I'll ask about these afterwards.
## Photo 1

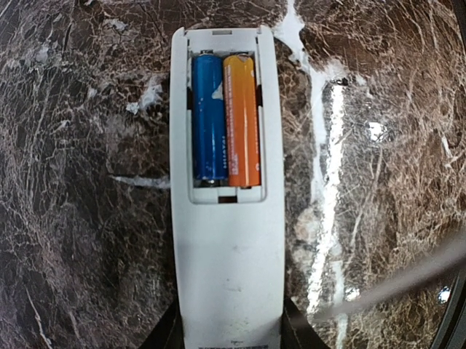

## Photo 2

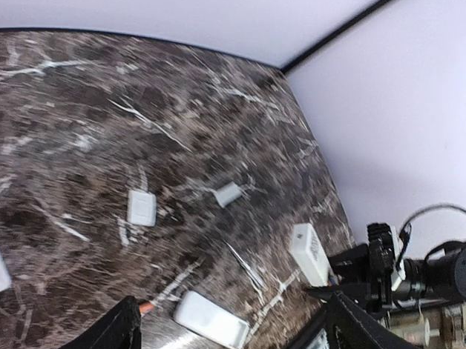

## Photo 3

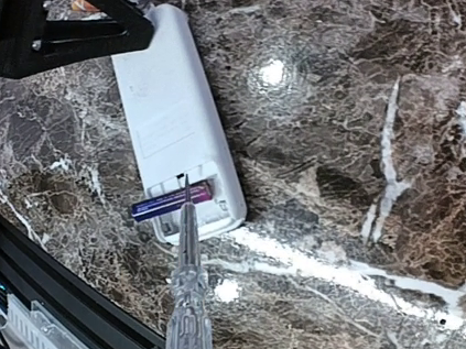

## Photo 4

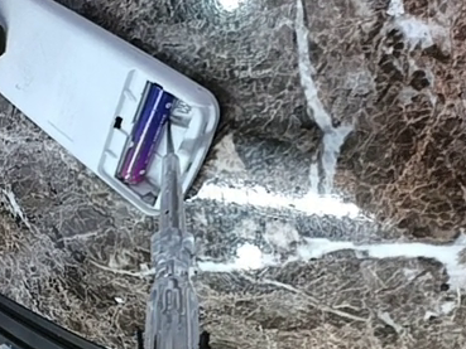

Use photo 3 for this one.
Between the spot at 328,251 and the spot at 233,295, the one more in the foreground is the spot at 328,251.
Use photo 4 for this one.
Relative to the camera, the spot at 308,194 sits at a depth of 5.8 inches.
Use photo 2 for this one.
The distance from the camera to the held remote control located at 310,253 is 9.4 inches.
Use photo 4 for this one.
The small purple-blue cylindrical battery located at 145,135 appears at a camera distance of 6.1 inches.
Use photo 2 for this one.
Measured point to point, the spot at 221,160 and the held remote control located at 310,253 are 11.7 inches apart.
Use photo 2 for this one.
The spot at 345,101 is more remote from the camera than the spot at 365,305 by 22.4 inches.
